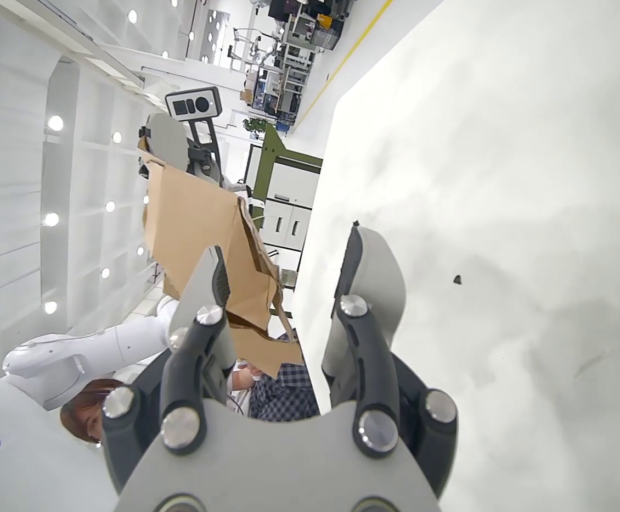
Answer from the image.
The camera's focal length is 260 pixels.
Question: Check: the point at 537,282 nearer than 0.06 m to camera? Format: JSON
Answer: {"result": false}

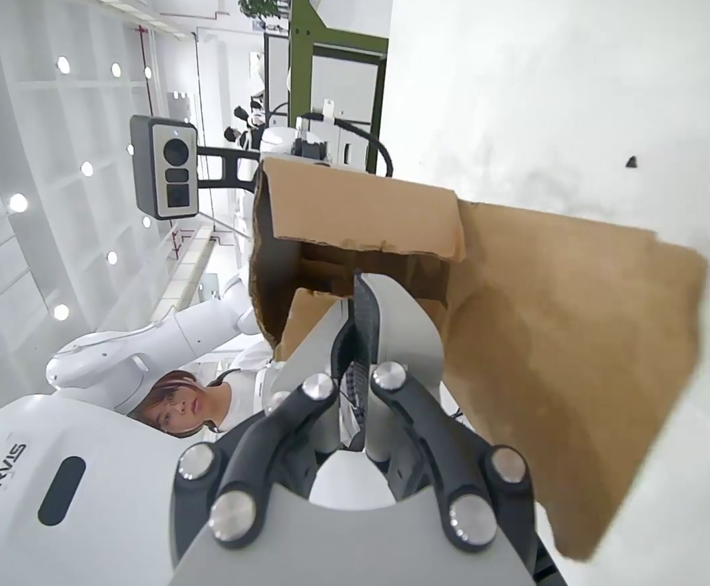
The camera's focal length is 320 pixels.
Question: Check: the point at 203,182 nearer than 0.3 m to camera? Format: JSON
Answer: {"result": true}

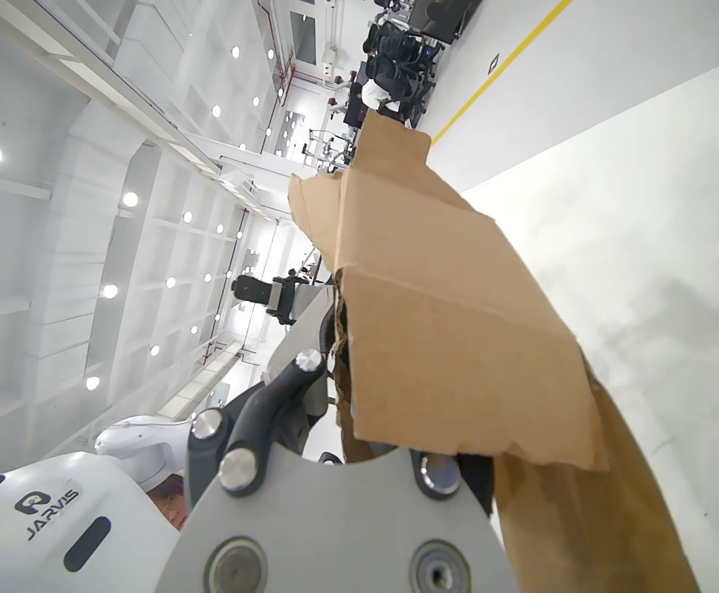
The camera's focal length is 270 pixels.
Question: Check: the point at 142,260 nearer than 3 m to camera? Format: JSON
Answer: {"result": false}

